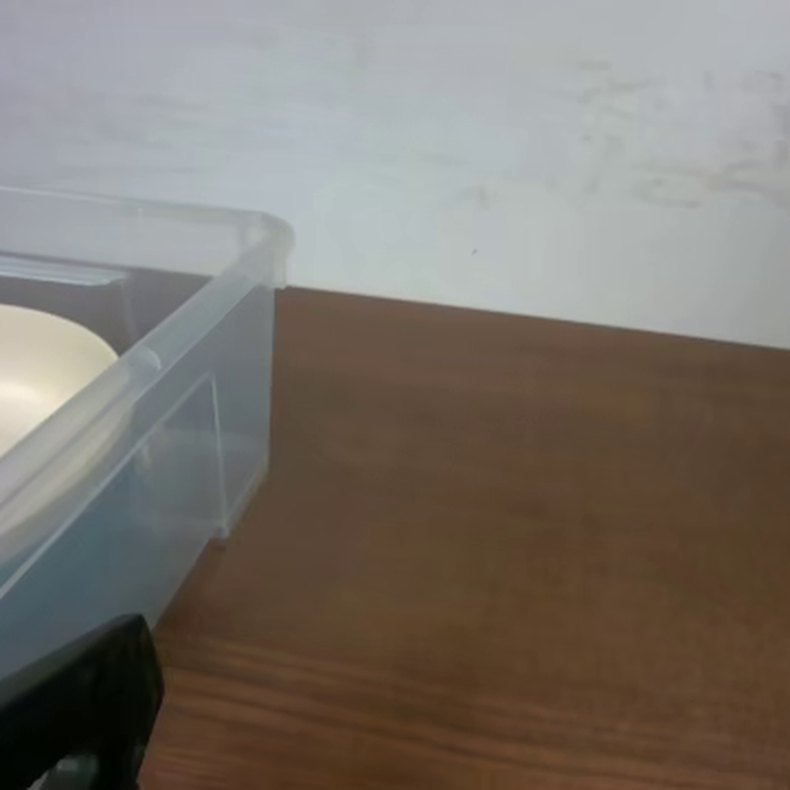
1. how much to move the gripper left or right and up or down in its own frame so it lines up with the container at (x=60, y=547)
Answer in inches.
5.1 left; 2.2 down
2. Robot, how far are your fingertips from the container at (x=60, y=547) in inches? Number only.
6.7
